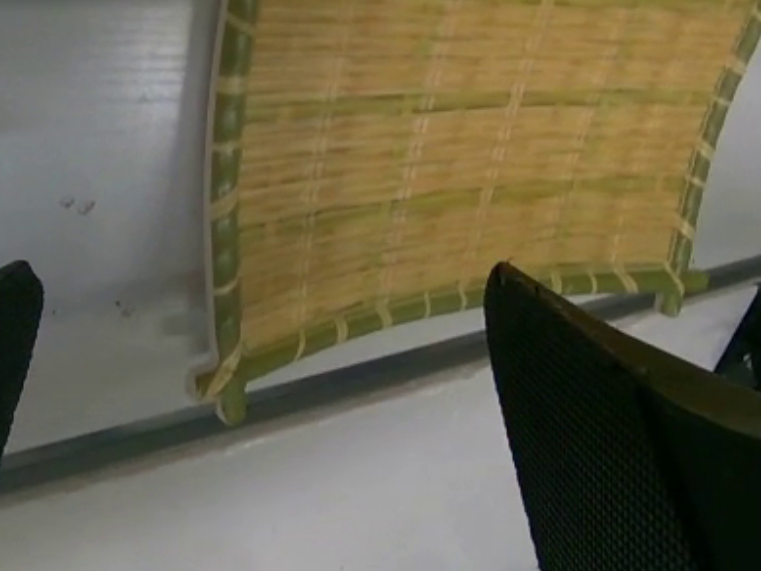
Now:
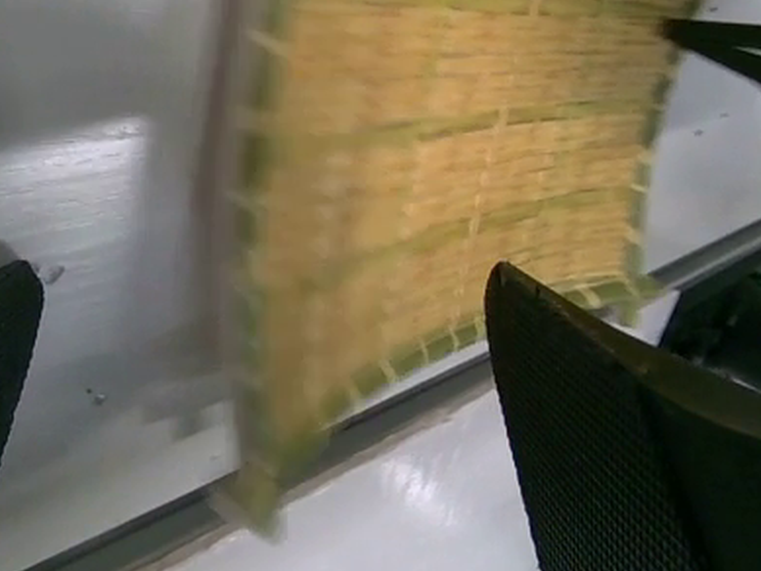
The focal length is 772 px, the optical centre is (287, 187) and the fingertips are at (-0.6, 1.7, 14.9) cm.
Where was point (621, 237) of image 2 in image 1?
[670, 227]
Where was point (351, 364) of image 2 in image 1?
[340, 301]
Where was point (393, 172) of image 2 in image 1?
[385, 138]
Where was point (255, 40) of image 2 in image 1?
[229, 21]
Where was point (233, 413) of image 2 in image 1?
[215, 324]
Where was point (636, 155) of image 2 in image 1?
[695, 147]
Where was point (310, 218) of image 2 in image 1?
[289, 168]
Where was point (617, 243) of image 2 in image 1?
[665, 233]
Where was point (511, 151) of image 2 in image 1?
[529, 131]
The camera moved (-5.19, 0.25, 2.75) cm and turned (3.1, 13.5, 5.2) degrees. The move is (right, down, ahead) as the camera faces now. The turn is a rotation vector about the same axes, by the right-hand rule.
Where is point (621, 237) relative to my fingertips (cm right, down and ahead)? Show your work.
In image 1: (670, 227)
Lens distortion: small
Corrected for the turn = (670, 227) rotated by (-3.1, -13.5, -5.2) degrees = (468, 240)
Disparity in x = 468 - 621 = -153 px
Pixels from centre = 468 - 287 = 181 px
Depth = (focal length * move right - pixels from centre * move ahead) / disparity = (772 * (-5.19) - 181 * 2.75) / (-153) = (-4006.68 - 497.75) / (-153) = -4504.43 / (-153) = 29.4 cm
Right of the camera = (x - centre x) * depth / focal length = (621 - 287) * 29.4 / 772 = 12.7 cm
Down from the camera = (y - centre y) * depth / focal length = (237 - 187) * 29.4 / 772 = 1.9 cm
From the fingertips = (right, down, depth) - fingertips = (12.7, 1.9, 29.4) - (-0.6, 1.7, 14.9) = (13.3, 0.2, 14.5) cm
Would the fingertips close on that exact spot? no
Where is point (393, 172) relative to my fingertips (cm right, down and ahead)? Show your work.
In image 1: (385, 138)
Lens distortion: small
Corrected for the turn = (385, 138) rotated by (-3.1, -13.5, -5.2) degrees = (199, 180)
Disparity in x = 199 - 393 = -194 px
Pixels from centre = 199 - 287 = -88 px
Depth = (focal length * move right - pixels from centre * move ahead) / disparity = (772 * (-5.19) - (-88) * 2.75) / (-194) = (-4006.68 - (-242)) / (-194) = -3764.68 / (-194) = 19.4 cm
Right of the camera = (x - centre x) * depth / focal length = (393 - 287) * 19.4 / 772 = 2.7 cm
Down from the camera = (y - centre y) * depth / focal length = (172 - 187) * 19.4 / 772 = -0.4 cm
From the fingertips = (right, down, depth) - fingertips = (2.7, -0.4, 19.4) - (-0.6, 1.7, 14.9) = (3.3, -2.1, 4.5) cm
Would the fingertips close on that exact spot? no
